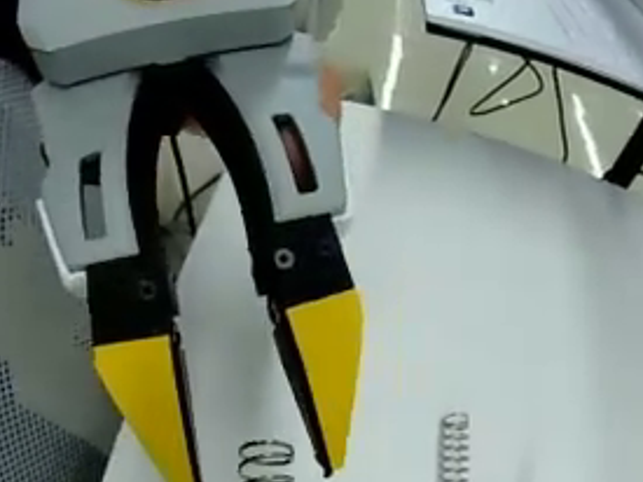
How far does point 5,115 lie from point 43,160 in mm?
30

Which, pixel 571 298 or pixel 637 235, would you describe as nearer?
pixel 571 298

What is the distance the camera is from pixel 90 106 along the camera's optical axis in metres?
0.133

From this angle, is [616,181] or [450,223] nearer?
[450,223]

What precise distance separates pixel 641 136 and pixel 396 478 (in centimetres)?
54.5

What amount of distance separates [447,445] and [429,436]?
12mm

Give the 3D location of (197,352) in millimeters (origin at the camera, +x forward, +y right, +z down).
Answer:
(268, -70, 62)

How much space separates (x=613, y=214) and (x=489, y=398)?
0.257 meters

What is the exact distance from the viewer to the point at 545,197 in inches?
15.86

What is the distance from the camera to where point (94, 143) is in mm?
130

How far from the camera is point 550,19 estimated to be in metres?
0.328

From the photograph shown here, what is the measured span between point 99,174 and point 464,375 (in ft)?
0.760

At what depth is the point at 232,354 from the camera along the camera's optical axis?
0.269m

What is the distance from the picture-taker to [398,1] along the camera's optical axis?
2.759 m

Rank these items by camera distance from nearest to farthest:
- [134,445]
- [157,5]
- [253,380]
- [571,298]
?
[157,5], [134,445], [253,380], [571,298]

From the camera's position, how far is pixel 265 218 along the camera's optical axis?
136 millimetres

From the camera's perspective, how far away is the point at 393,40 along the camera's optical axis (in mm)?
2336

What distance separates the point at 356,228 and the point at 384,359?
10.1 centimetres

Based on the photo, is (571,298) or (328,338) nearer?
(328,338)

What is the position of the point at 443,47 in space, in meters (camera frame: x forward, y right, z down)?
(2.383, 0.634, -1.021)

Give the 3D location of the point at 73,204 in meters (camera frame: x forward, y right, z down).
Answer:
(0.124, -0.067, -0.013)

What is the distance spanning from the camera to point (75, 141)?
12.9 centimetres

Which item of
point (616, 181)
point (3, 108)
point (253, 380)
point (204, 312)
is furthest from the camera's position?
point (616, 181)
